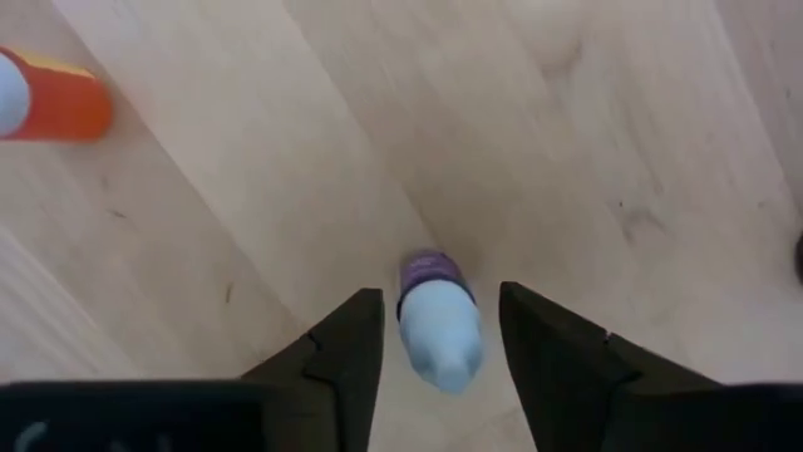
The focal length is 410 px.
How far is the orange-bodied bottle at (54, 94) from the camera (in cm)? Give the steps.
Real span: about 1.7 cm
Edge pixels: (53, 139), (56, 61)
Span in pixels = sqrt((56 - 53)^2 + (139 - 61)^2) = 78 px
Distance = focal length * real span / span in pixels = 410 * 1.7 / 78 = 8.9 cm
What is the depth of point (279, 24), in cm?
10.4
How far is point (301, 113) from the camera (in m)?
0.109
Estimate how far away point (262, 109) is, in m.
0.108
